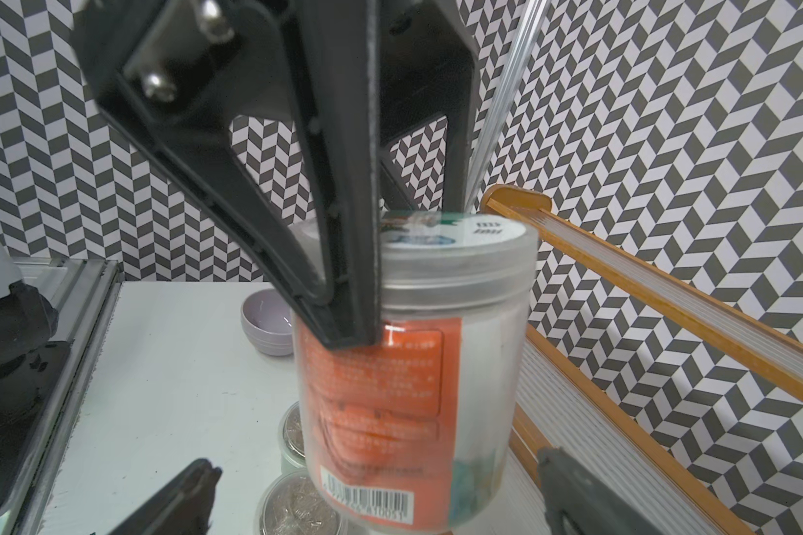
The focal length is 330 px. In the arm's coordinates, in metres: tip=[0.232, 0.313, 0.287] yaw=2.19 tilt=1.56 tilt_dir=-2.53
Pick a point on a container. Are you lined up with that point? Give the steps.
Container: pixel (299, 526)
Going straight down, the gripper lands at: (357, 475)
Error right in the picture ≈ 0.004 m
Error up in the picture ≈ 0.095 m (as if seen from straight overhead; perspective puts the point's pixel below the landing spot)
Picture right, in the arm's axes = (cos(yaw), sin(yaw)) = (cos(2.19), sin(2.19)) = (-0.580, 0.814)
Picture up, in the arm's axes = (-sin(yaw), cos(yaw)) = (-0.814, -0.580)
Move = error right * picture right + error up * picture up = 0.004 * (-0.580, 0.814) + 0.095 * (-0.814, -0.580) = (-0.080, -0.052) m
New position = tip + move = (0.232, 0.313) + (-0.080, -0.052) = (0.152, 0.261) m
Distance to move = sqrt((-0.080)^2 + (-0.052)^2) = 0.095 m
Lined up (within 0.02 m)? 0.095 >= 0.02, so no
